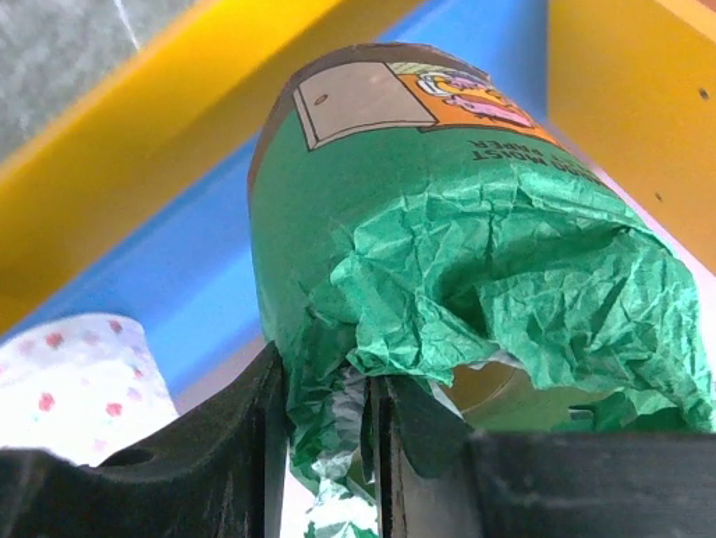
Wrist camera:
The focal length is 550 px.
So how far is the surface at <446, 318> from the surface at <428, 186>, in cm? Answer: About 2.6 centimeters.
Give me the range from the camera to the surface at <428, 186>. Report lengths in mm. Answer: Maybe 105 millimeters.
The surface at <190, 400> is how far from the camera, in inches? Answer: Roughly 20.6 inches.
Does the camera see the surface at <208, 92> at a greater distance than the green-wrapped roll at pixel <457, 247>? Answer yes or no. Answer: Yes.
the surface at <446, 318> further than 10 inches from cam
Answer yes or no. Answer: No.
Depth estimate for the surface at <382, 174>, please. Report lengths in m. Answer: Depth: 0.113 meters.
